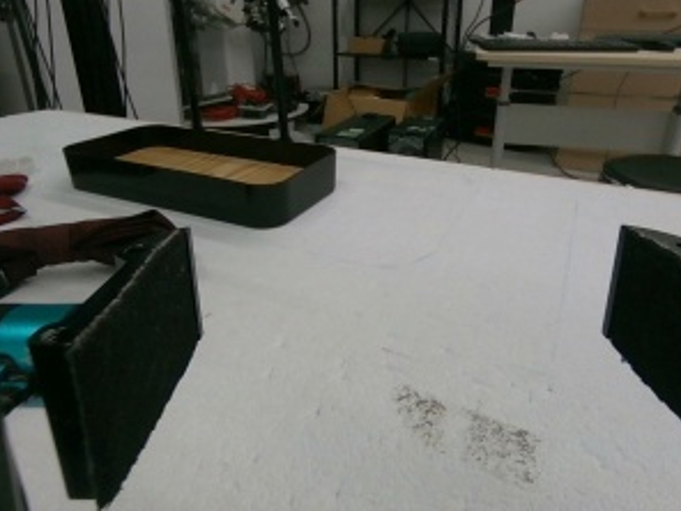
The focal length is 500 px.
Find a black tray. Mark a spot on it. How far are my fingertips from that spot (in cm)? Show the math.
Where the fingertips would meet: at (389, 263), depth ≈ 11.2 cm
Black tray: at (199, 178), depth ≈ 32.4 cm
Ahead = object depth − fingertip depth = 32.4 − 11.2 = 21.2 cm
Right of the fingertips ≈ -10.7 cm
Down from the fingertips ≈ -4.2 cm
Straight-line distance = √(ahead² + right² + down²) = √(21.2² + (-10.7)² + (-4.2)²) = 24.1 cm
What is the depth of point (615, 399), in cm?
18.6
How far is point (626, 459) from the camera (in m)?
0.162
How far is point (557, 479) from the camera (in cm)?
15.5
